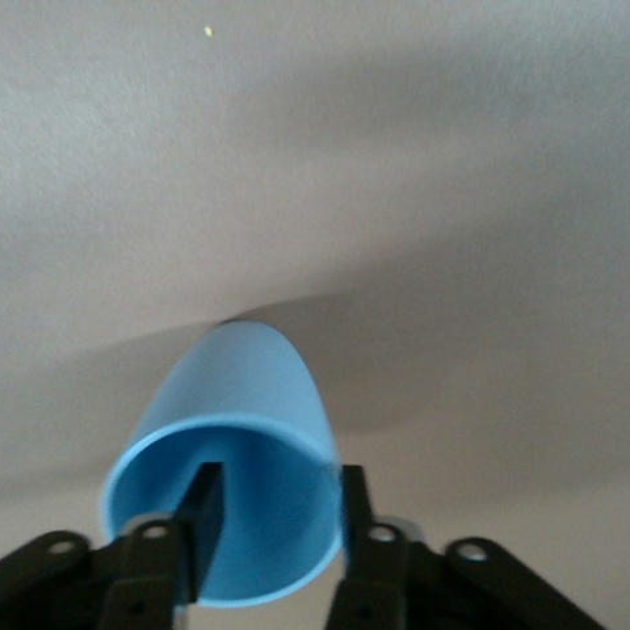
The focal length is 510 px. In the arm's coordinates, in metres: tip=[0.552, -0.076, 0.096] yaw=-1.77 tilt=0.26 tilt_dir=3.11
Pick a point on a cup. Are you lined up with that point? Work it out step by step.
Cup: at (239, 406)
Spot straight below the gripper: (282, 376)
Offset right in the image ≈ -0.010 m
Offset up in the image ≈ 0.039 m, after correcting for the viewing angle (in raw pixels, the point is below the landing spot)
Image right, in the arm's axes = (cos(yaw), sin(yaw)) = (cos(-1.77), sin(-1.77)) = (-0.198, -0.980)
Image up, in the arm's axes = (-sin(yaw), cos(yaw)) = (0.980, -0.198)
Move = offset right × image right + offset up × image up = -0.010 × (-0.198, -0.980) + 0.039 × (0.980, -0.198) = (0.040, 0.002) m
Target = tip + move = (0.552, -0.076) + (0.040, 0.002) = (0.592, -0.074) m
Length of the move = √(0.040² + 0.002²) = 0.040 m
Lined up (within 0.02 m)? 0.040 ≥ 0.02, so no
